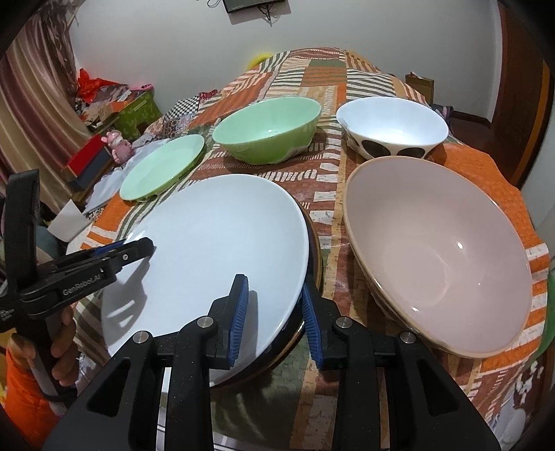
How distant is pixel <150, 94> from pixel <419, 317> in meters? I get 2.070 m.
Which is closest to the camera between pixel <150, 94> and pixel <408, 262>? Pixel <408, 262> is nearer.
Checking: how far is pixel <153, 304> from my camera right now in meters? About 0.137 m.
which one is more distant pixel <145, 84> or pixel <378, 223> That's pixel <145, 84>.
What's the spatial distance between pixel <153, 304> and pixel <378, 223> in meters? Best guess: 0.176 m.
